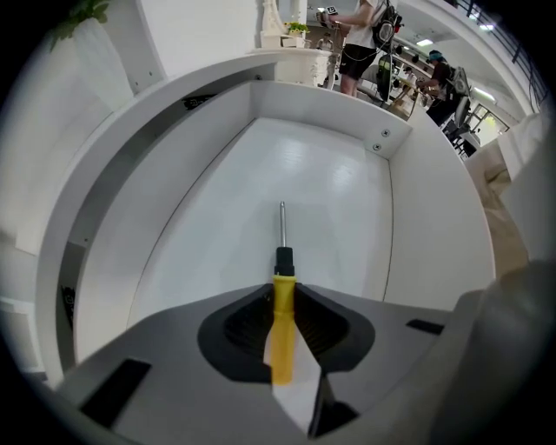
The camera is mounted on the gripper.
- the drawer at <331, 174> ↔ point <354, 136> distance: 118 millimetres
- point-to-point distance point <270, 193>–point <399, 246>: 170 millimetres
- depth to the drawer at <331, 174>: 157 millimetres
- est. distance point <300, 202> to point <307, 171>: 47 millimetres
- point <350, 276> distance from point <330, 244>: 37 millimetres
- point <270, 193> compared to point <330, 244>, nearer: Point <330, 244>
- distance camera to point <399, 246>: 128 millimetres
